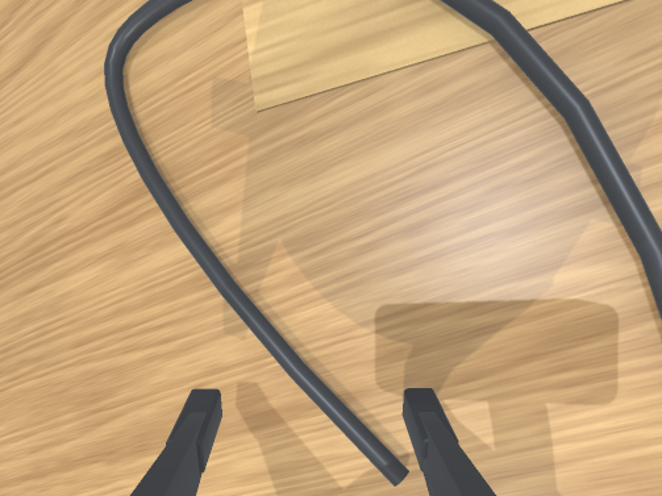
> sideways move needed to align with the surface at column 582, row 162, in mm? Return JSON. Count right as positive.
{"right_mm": 72}
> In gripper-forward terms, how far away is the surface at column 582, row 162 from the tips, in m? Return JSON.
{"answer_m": 0.011}
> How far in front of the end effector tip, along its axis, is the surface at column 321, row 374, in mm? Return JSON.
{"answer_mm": 17}
